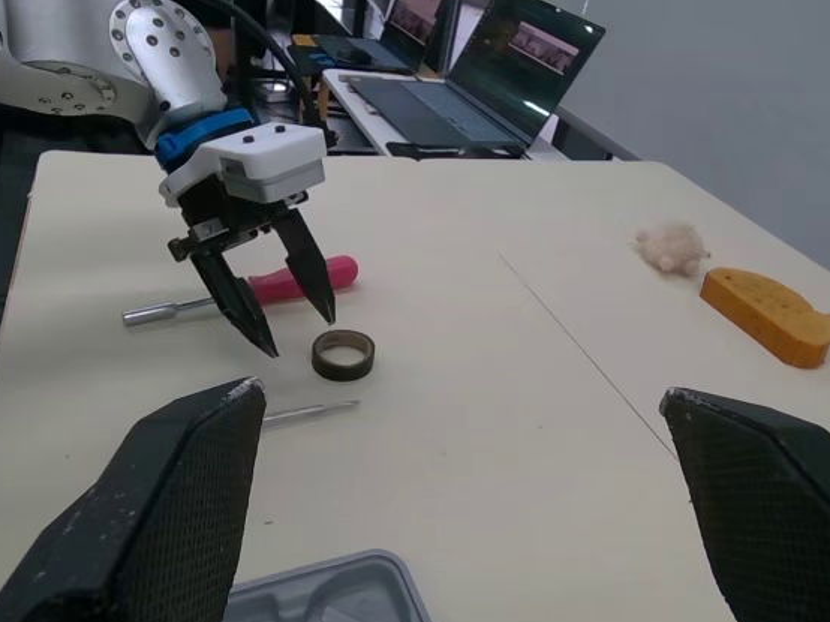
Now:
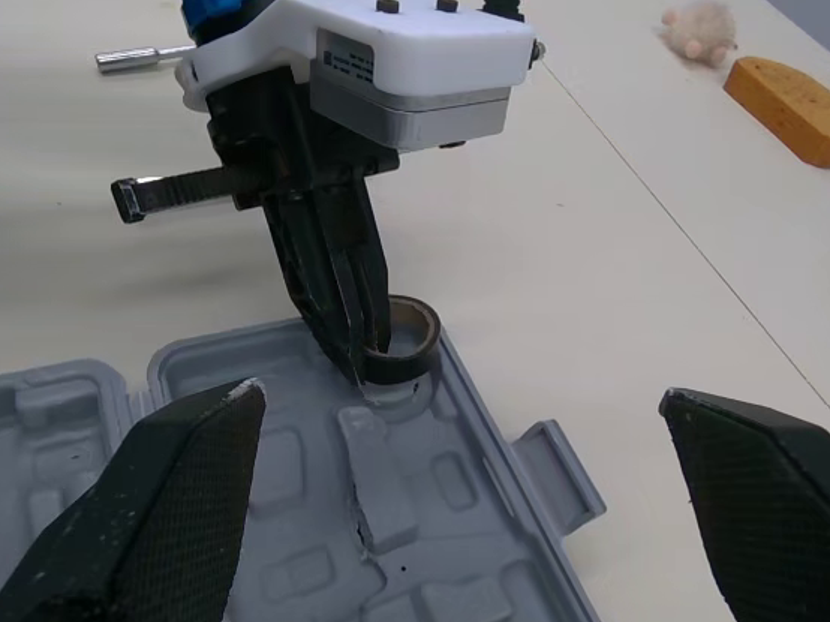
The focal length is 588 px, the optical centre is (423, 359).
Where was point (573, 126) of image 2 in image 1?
[554, 346]
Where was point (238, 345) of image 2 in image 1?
hidden
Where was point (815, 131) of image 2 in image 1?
[789, 336]
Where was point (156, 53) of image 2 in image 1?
[174, 305]
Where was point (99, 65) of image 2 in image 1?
[125, 320]
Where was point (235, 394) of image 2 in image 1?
on the gripper
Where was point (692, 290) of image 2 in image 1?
[678, 511]
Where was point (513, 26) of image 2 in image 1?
moved
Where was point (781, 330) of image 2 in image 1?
hidden
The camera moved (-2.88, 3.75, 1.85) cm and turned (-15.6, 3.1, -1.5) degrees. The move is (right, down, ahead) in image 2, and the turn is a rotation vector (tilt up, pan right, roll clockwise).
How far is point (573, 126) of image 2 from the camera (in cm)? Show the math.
In image 1: (554, 346)
Lens distortion: small
Corrected for the turn = (554, 346) rotated by (15.6, -3.1, 1.5) degrees = (528, 185)
Disparity in y = 185 - 126 = 59 px
Pixels from centre = 185 - 359 = -174 px
Depth = (focal length * move down - pixels from centre * move ahead) / disparity = (588 * 3.75 - (-174) * 1.85) / 59 = (2205 - (-321.9)) / 59 = 2526.9 / 59 = 42.8 cm
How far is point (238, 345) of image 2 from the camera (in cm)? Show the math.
In image 1: hidden, so can't triangulate
Depth: about 23.2 cm
